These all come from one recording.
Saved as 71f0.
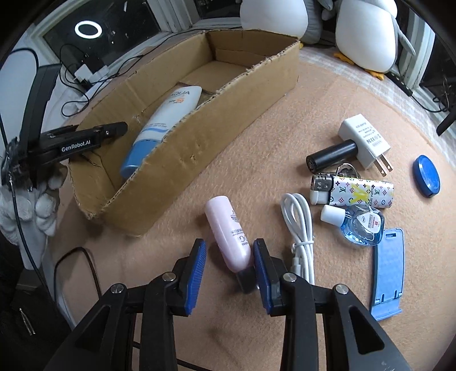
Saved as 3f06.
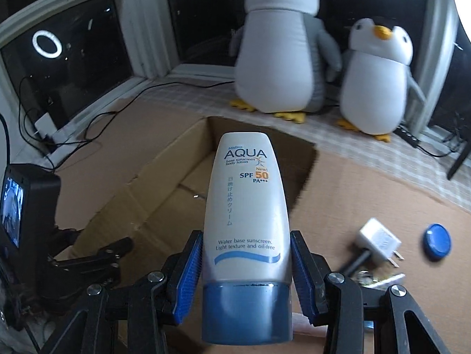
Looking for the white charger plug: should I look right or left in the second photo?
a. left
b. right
b. right

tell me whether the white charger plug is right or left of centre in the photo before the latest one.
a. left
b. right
b. right

